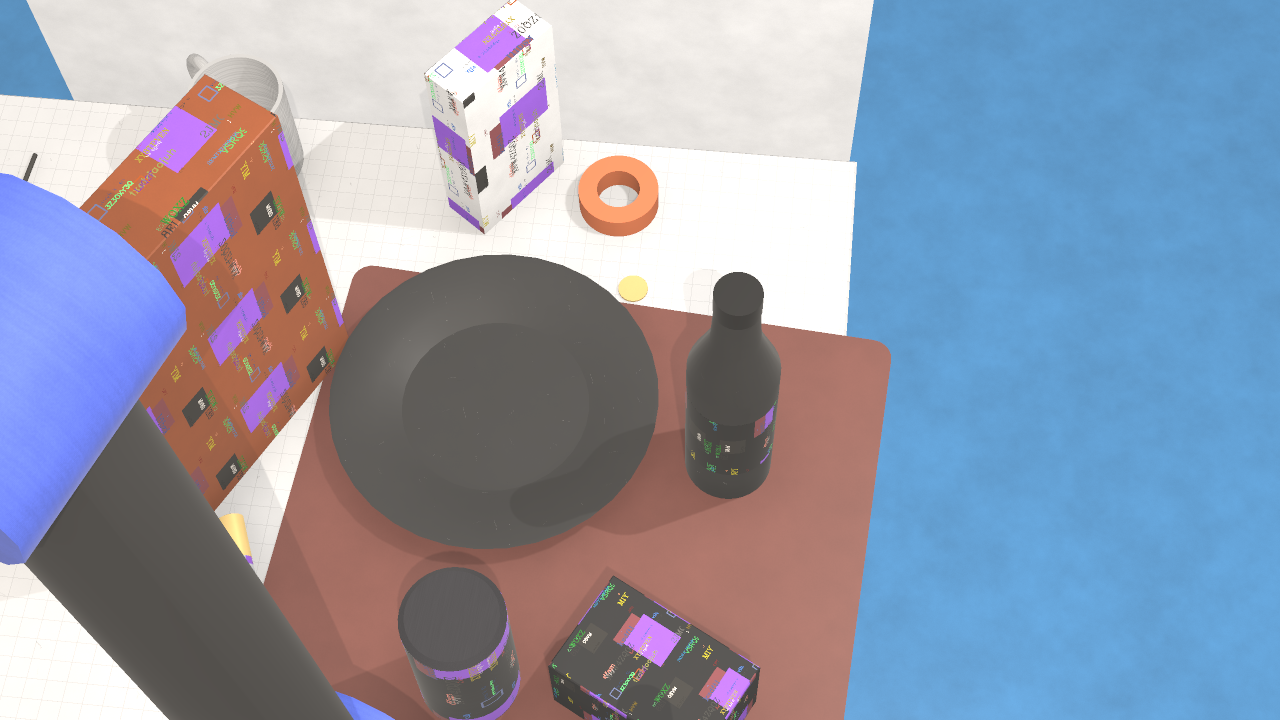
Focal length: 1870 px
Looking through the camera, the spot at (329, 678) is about 1.2 m away.
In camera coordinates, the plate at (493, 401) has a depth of 1.3 m.
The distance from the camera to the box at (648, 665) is 1.2 m.
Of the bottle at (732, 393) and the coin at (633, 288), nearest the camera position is the bottle.
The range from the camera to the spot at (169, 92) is 1.8 m.
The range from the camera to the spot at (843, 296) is 1.4 m.
